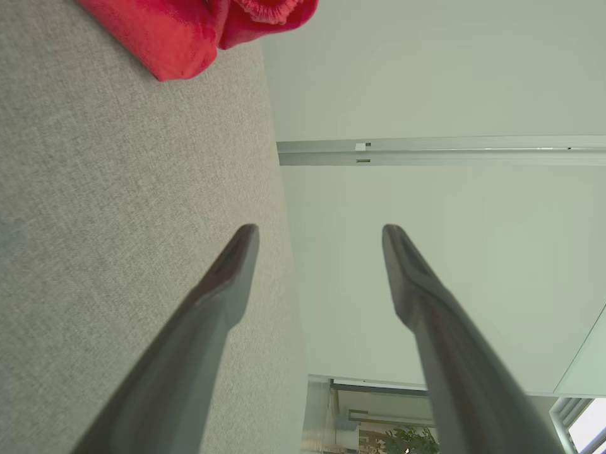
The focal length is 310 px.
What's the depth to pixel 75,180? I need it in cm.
Approximately 13.3 cm.
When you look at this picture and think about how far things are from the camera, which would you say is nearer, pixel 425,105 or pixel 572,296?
It looks like pixel 425,105 is nearer.
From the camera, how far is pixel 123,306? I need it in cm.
About 16.3 cm.
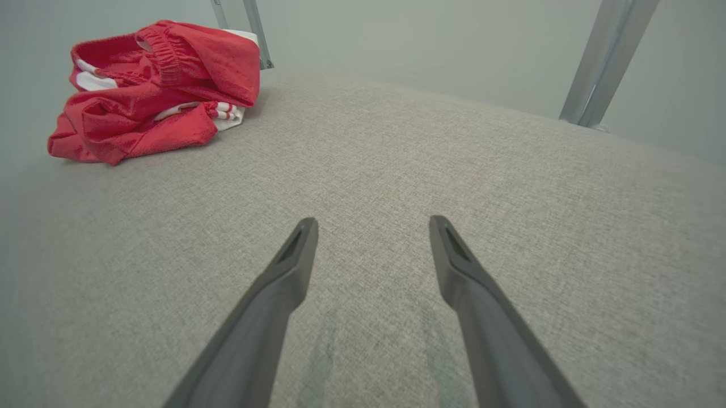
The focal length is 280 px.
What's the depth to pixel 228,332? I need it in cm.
Approximately 6.2 cm.
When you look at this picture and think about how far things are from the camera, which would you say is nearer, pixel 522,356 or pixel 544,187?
It looks like pixel 522,356 is nearer.
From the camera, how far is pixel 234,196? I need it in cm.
About 21.6 cm.
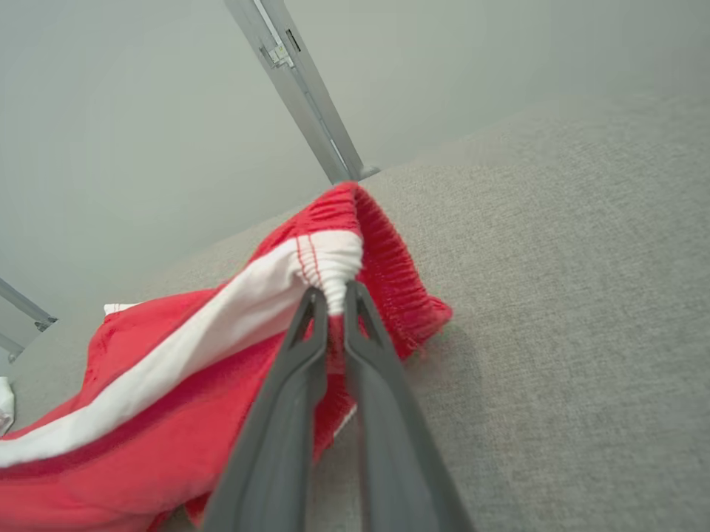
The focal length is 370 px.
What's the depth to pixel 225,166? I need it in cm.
Approximately 68.8 cm.
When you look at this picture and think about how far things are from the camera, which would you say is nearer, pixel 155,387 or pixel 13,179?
It looks like pixel 155,387 is nearer.
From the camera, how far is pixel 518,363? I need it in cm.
About 16.0 cm.
